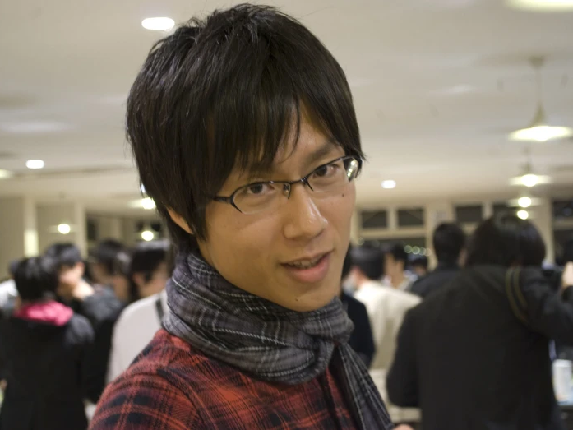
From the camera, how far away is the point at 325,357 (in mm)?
964

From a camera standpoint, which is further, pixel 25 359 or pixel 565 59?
pixel 565 59

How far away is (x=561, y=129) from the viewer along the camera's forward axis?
6.92 meters

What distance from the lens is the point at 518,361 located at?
2.77 metres

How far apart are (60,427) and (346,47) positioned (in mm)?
3417

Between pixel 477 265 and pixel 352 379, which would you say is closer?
pixel 352 379

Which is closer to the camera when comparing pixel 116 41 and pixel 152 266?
pixel 152 266

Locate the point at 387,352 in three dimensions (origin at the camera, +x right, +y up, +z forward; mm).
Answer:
(655, -889, 4859)

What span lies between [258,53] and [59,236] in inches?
683

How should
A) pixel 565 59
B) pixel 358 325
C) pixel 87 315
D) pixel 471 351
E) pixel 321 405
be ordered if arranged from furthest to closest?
pixel 565 59 > pixel 87 315 > pixel 358 325 > pixel 471 351 > pixel 321 405

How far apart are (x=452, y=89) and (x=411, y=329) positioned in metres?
4.77

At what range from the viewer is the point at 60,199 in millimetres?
16755

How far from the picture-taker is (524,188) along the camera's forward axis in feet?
58.8

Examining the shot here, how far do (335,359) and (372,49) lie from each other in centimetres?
507

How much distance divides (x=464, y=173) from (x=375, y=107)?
680cm

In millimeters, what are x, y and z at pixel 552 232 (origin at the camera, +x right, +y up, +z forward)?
(6715, -437, 18913)

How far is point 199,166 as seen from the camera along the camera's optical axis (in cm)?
83

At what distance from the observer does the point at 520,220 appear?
9.74 feet

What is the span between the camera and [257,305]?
87 centimetres

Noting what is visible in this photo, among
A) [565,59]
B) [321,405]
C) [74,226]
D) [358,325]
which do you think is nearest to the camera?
[321,405]

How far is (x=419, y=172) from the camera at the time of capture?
14.1 meters

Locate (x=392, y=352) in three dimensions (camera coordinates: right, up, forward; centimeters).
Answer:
(69, -89, 485)

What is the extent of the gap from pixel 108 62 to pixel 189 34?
538 centimetres
